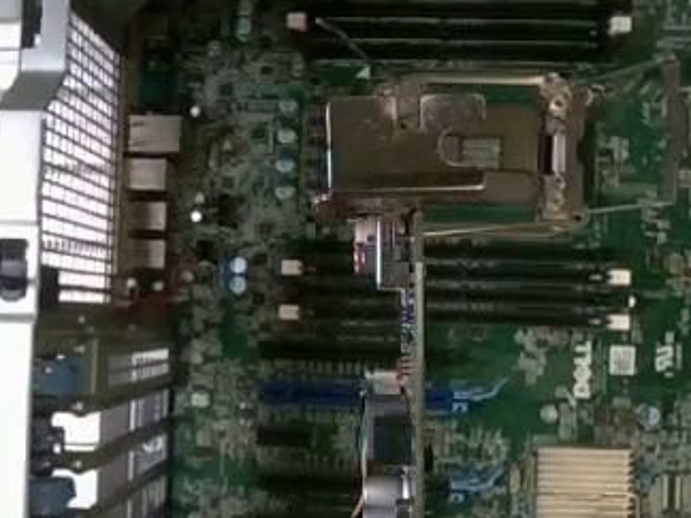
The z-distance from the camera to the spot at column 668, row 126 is 15.6 inches.
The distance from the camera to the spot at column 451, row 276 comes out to 15.6 inches.
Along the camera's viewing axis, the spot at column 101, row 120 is 13.5 inches out.
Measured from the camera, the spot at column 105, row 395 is 12.1 inches away.
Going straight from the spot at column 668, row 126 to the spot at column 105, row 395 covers 10.9 inches.
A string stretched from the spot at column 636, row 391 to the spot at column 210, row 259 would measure 8.2 inches.
